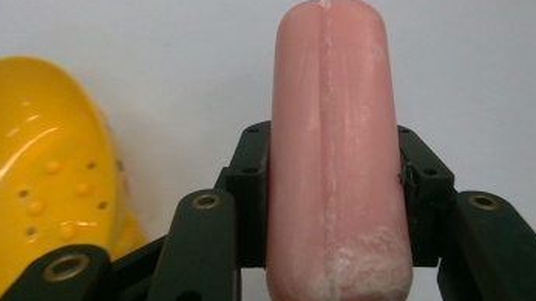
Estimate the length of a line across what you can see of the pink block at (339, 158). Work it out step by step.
Real size ~ 3.2 cm
Endpoints: (271, 158), (399, 158)
Apparent size = 399 - 271 = 128 px
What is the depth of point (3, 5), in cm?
24.1
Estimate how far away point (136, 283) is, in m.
0.067
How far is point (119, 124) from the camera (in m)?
0.207
